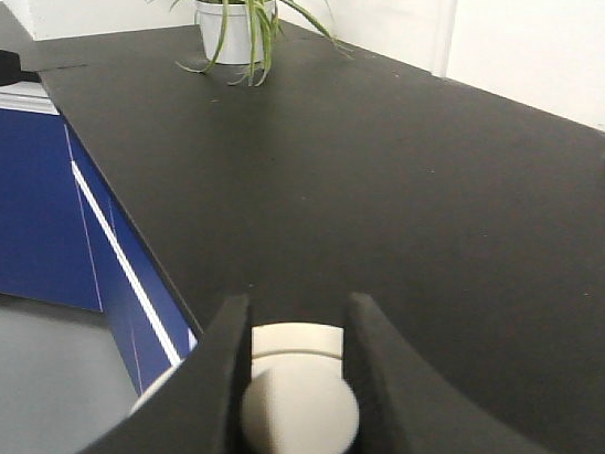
<question>For this image, determine the depth of the potted plant seen at (232,3). Answer in a sentence.</question>
<answer>The depth is 115.9cm.</answer>
<question>The off-white lid seen at (296,339) is how far from the camera? Answer in a sentence.</question>
<answer>I'd estimate 13.1cm.</answer>
<question>Depth estimate for the spot at pixel (258,22), please. Answer in a sentence.</question>
<answer>Its depth is about 117.4cm.</answer>
<question>How far is the spot at pixel (465,379) from where the picture was taken? Answer in a sentence.</question>
<answer>I'd say 44.0cm.</answer>
<question>Please tell me the depth of the spot at pixel (595,324) as seen from the camera. Tell me briefly.</question>
<answer>49.7cm.</answer>
<question>Relative to the spot at pixel (382,283), how far back does the spot at pixel (191,32) sit? Tell me briefly.</question>
<answer>92.5cm farther.</answer>
<question>How far does the camera sit from the spot at pixel (347,378)? Tell me briefly.</question>
<answer>About 10.6cm from the camera.</answer>
